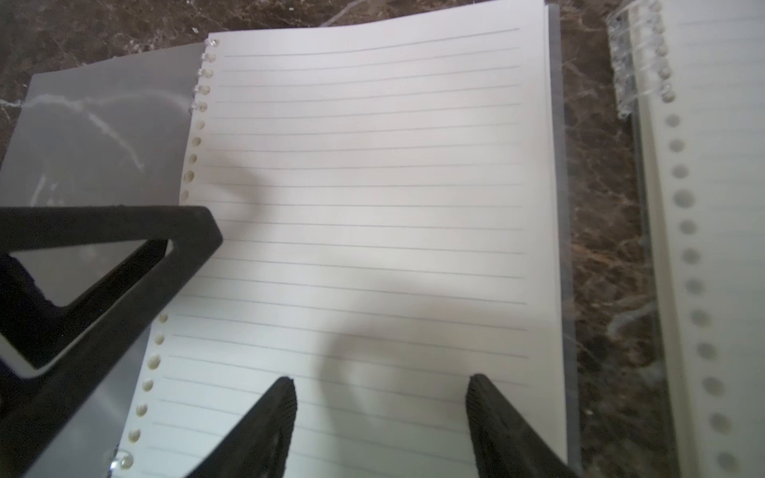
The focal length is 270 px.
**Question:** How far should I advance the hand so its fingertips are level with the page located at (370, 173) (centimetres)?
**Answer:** About 5.9 centimetres.

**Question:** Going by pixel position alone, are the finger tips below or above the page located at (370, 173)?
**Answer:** Below.

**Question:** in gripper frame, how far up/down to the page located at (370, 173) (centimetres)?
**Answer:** 5.8 centimetres up.

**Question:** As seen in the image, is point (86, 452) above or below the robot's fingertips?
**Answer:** Below.

